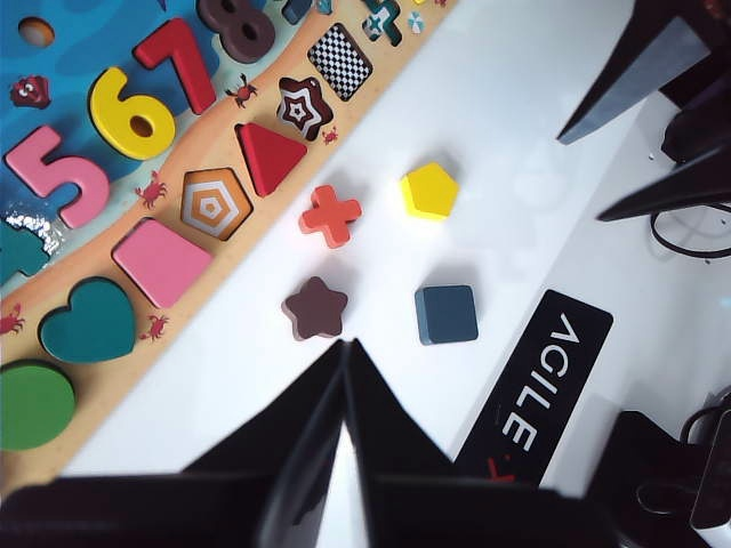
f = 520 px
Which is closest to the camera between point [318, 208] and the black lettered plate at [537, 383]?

Point [318, 208], by the look of it.

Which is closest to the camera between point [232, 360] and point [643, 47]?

Point [643, 47], by the look of it.

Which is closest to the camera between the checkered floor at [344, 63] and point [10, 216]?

Point [10, 216], by the look of it.

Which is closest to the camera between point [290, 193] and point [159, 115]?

Point [159, 115], by the look of it.

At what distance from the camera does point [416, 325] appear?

Looks like 33.6 centimeters.

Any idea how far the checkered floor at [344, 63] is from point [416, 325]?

17.5 centimeters

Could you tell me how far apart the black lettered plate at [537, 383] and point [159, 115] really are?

About 30.4 centimeters.

